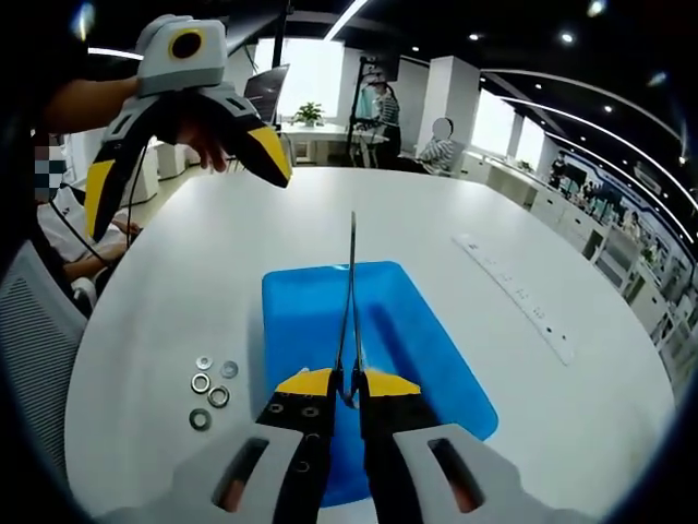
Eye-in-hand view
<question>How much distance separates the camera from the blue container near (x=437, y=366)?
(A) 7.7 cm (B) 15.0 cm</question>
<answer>(B) 15.0 cm</answer>
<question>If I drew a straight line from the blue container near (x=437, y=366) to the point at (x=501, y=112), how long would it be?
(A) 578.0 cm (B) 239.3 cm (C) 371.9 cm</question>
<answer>(A) 578.0 cm</answer>
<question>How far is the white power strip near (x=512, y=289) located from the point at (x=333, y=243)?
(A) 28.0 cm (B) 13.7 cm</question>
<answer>(A) 28.0 cm</answer>
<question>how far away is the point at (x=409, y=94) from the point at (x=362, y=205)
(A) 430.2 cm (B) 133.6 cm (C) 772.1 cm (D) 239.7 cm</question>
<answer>(A) 430.2 cm</answer>
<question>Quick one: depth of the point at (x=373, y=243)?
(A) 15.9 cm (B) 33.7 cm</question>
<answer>(B) 33.7 cm</answer>
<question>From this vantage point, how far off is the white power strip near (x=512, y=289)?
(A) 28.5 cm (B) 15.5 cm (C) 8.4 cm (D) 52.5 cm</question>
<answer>(A) 28.5 cm</answer>
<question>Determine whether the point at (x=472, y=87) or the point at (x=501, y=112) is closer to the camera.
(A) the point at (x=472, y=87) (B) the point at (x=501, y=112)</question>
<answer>(A) the point at (x=472, y=87)</answer>
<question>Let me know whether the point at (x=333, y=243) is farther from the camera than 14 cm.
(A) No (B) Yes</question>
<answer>(B) Yes</answer>
